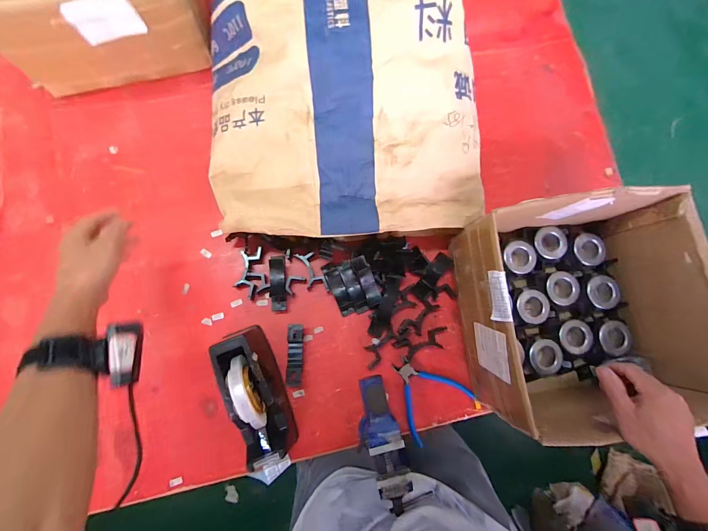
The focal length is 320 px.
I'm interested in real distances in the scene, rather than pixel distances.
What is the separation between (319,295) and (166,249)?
11.34 inches

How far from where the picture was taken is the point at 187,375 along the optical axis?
0.58 metres

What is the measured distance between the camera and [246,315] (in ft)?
1.93

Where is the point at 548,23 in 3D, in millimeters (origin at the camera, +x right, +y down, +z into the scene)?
(437, -542, 722)

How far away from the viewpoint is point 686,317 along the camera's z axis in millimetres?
507

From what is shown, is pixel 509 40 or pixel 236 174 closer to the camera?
pixel 236 174

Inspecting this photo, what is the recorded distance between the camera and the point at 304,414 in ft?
1.85

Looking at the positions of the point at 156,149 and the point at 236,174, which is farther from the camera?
the point at 156,149

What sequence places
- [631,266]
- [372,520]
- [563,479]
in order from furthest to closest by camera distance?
[563,479]
[631,266]
[372,520]

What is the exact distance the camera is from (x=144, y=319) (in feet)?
1.87

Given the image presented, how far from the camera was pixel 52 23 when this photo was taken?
49.5cm

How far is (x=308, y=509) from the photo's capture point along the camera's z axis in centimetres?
52.2

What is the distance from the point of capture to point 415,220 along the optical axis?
0.53 metres

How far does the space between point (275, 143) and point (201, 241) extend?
0.23m

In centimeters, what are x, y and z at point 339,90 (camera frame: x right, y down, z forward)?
(-2.2, -26.4, 48.7)

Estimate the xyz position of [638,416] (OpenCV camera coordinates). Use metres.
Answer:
(0.353, 0.187, 0.399)

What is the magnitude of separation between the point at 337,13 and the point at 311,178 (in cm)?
23.5

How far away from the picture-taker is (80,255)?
1.217ft

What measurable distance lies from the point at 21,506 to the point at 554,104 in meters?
0.97

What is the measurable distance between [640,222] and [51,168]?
106.1cm

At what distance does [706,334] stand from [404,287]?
451 millimetres

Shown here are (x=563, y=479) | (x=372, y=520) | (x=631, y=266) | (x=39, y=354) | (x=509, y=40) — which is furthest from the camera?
(x=563, y=479)
